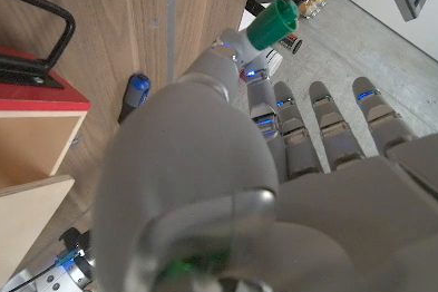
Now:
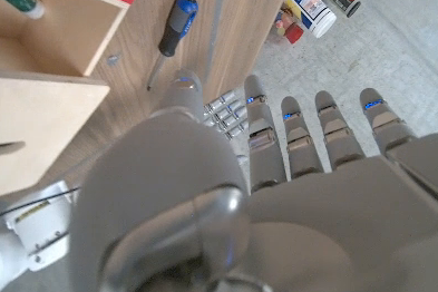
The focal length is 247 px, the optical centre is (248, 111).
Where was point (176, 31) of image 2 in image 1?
[133, 106]
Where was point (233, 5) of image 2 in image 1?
[184, 70]
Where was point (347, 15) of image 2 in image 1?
[292, 51]
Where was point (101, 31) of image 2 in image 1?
[64, 137]
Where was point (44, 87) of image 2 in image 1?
[14, 198]
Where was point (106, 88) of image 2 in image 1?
[72, 181]
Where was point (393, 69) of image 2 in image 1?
[342, 91]
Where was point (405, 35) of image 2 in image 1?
[346, 59]
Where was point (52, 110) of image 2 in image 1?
[22, 214]
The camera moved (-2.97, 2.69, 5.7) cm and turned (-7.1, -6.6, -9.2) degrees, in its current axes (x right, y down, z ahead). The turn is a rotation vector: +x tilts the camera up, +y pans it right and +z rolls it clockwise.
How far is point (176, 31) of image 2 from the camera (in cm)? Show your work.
Same point in image 1: (133, 106)
Lens distortion: small, but non-square pixels can throw off triangulation
Depth ≈ 40.0 cm
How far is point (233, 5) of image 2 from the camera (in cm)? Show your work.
Same point in image 1: (184, 70)
Lens distortion: small, but non-square pixels can throw off triangulation
Depth ≈ 51.5 cm
